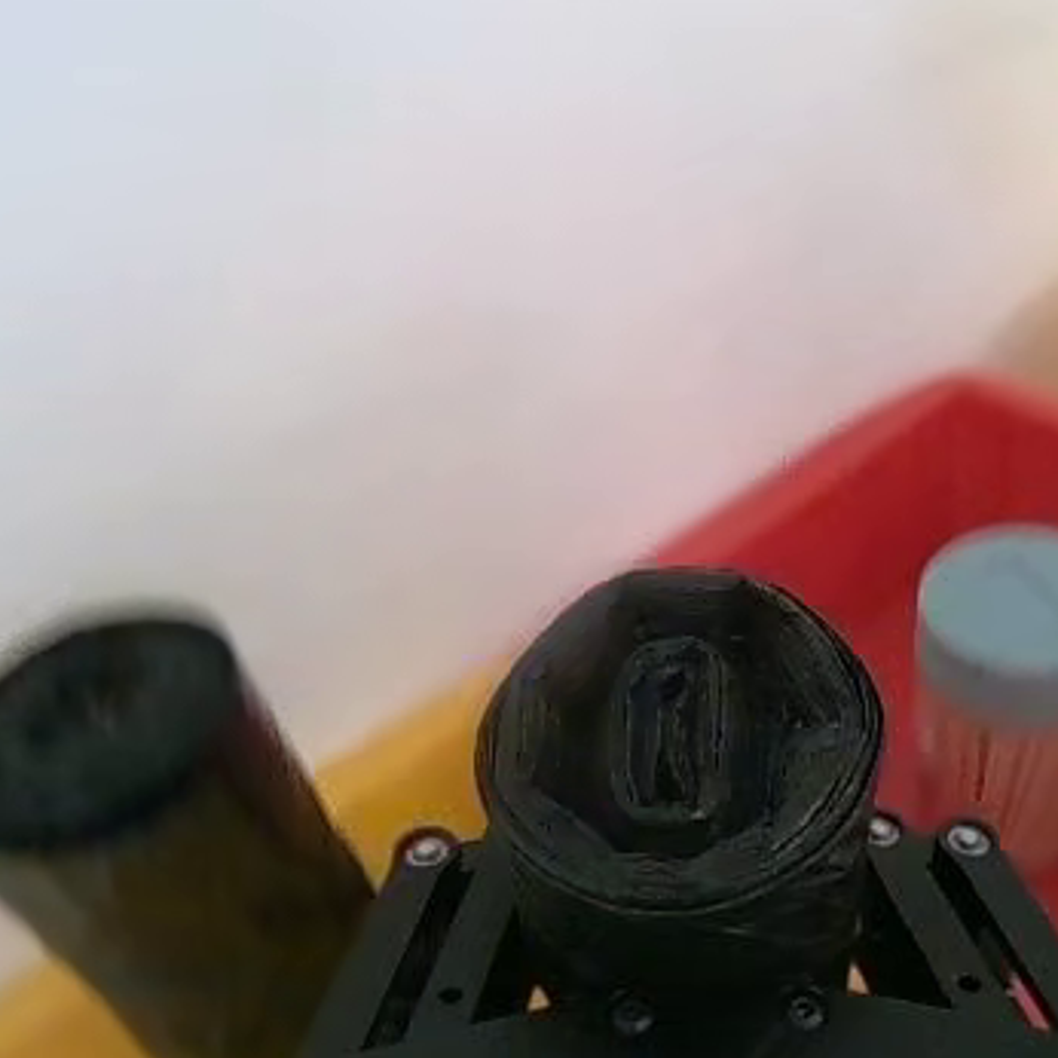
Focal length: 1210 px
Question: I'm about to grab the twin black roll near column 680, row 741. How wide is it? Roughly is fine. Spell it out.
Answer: thirty-nine millimetres

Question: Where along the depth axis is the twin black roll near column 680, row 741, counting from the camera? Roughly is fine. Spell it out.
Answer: one hundred twenty millimetres

